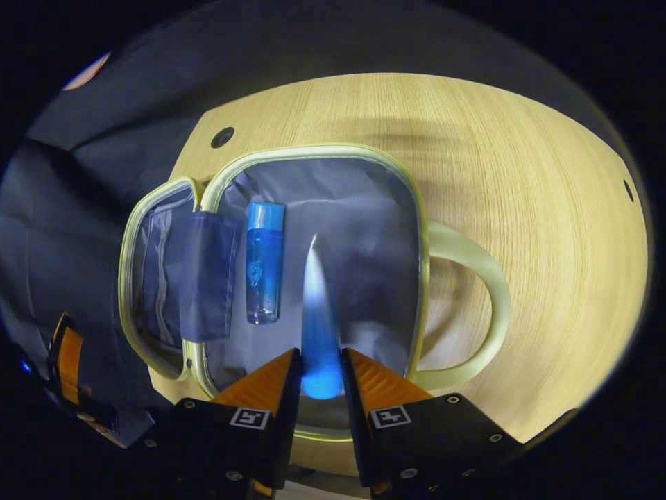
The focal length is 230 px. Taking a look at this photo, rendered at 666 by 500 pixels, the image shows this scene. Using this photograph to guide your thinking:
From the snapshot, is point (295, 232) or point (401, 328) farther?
point (295, 232)

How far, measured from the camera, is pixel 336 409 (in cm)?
17.0

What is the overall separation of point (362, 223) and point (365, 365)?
0.493 feet

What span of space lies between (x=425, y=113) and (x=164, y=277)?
453 millimetres

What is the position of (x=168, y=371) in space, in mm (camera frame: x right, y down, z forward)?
(-215, 183, 193)

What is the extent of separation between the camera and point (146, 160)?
0.400 metres

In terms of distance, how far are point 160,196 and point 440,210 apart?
1.262 ft

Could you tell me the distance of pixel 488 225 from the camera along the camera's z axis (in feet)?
0.662

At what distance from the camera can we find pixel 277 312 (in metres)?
0.225

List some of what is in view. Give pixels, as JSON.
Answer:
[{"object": "wooden table", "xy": [528, 173]}]

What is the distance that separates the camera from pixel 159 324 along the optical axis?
0.794 feet

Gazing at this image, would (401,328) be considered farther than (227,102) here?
No

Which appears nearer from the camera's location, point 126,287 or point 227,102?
point 126,287

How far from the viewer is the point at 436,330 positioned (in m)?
0.201

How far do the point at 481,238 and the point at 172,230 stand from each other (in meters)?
0.403

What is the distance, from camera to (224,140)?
332mm

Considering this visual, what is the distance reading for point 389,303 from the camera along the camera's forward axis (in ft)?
0.639

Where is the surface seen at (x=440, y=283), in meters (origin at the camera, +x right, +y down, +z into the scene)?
(0.110, 0.038, 0.208)
